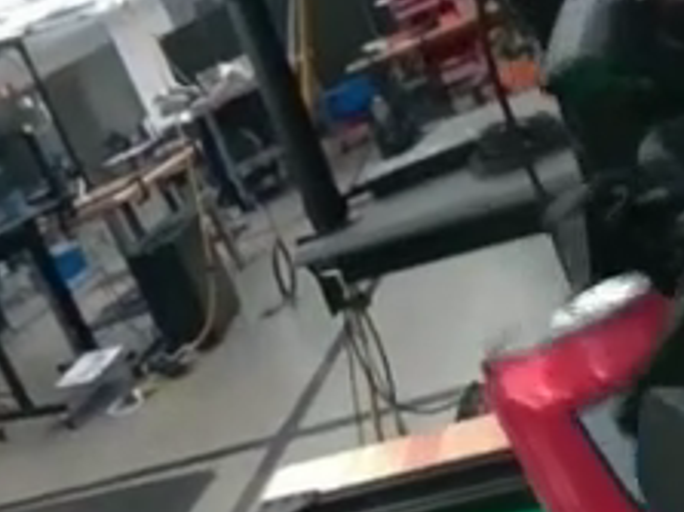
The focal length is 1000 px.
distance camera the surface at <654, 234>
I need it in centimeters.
36.3
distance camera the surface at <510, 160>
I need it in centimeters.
121.6
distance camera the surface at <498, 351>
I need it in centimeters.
30.9
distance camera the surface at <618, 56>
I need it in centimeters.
31.8
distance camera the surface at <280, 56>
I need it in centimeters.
124.7
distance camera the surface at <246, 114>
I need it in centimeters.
538.9
